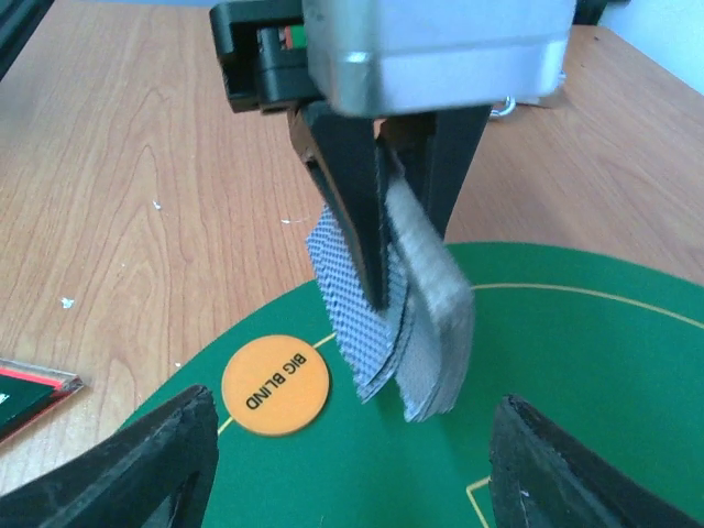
Input: Tell which is farther away: pixel (680, 295) or pixel (639, 22).
Output: pixel (639, 22)
Input: Which of these is closer to the viewer: pixel (448, 63) or pixel (573, 407)?
Output: pixel (448, 63)
Input: Judging from the image, how far is pixel (399, 157) from pixel (72, 79) (cm)? Number only.
Output: 34.6
Input: How far away does pixel (399, 157) sit from the point where this was shot (cm)? Number only.
Output: 16.0
Input: How far apart, point to point, are pixel (448, 63) and pixel (639, 22) (cm)? Number only.
Output: 69.1
